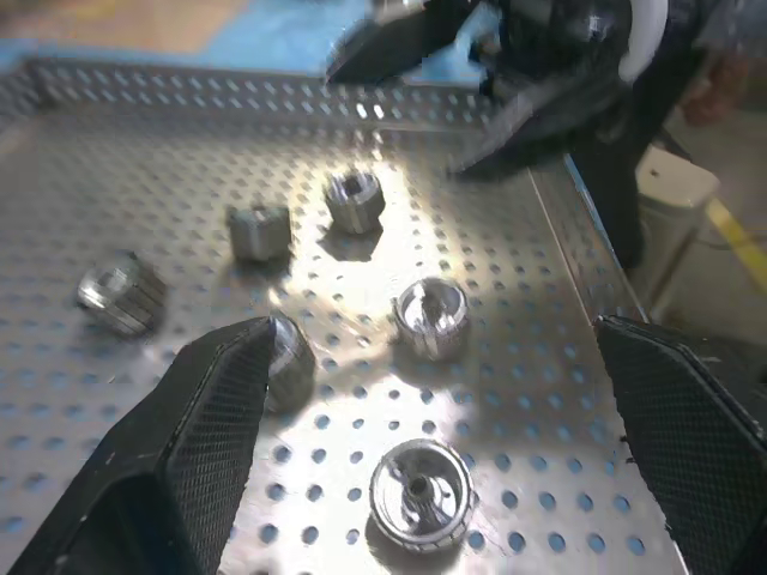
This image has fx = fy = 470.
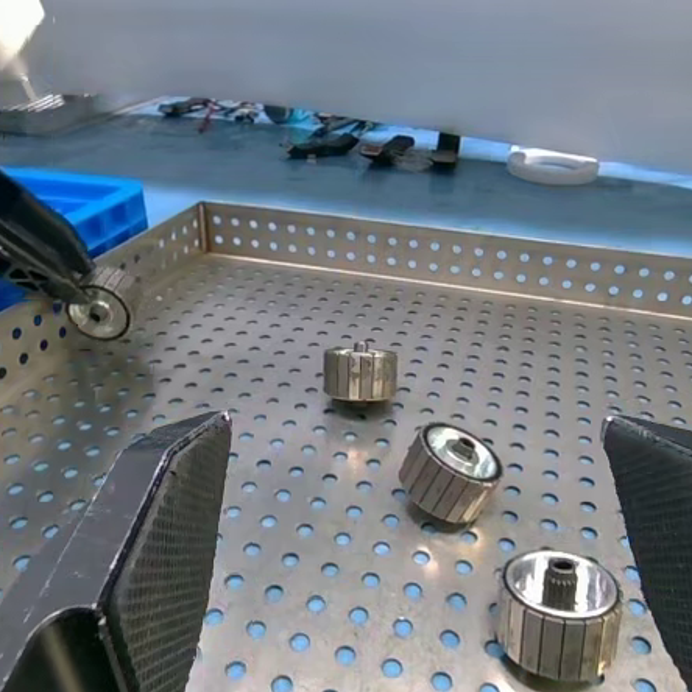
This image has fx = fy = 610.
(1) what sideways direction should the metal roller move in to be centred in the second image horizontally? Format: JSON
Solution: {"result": "left"}
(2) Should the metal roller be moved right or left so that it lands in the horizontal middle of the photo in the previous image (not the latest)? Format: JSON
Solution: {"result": "right"}
